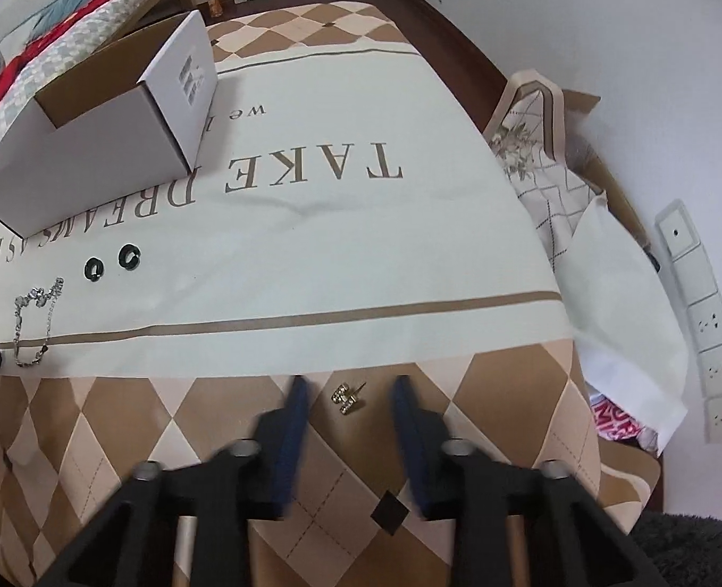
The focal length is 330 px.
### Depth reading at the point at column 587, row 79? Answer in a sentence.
From the lens, the point at column 587, row 79 is about 497 mm away.

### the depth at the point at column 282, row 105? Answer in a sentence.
By my estimate, the point at column 282, row 105 is 192 mm from the camera.

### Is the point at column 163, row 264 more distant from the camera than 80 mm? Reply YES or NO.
YES

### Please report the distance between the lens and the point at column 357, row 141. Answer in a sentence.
Relative to the camera, the point at column 357, row 141 sits at a depth of 177 mm.

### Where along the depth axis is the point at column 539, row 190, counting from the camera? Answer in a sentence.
The camera sees the point at column 539, row 190 at a depth of 471 mm.

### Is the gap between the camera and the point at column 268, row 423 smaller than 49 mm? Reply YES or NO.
NO

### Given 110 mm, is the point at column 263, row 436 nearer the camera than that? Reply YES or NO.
YES

